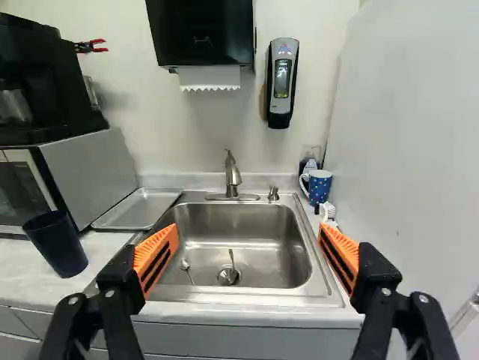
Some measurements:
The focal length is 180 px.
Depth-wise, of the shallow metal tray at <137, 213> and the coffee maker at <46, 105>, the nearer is the coffee maker.
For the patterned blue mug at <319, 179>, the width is 4.7 in.
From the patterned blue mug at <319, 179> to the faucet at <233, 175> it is 13.4 in.
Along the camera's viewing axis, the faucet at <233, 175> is 24.4 in out.
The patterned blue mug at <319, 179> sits 27.5 in from the camera.
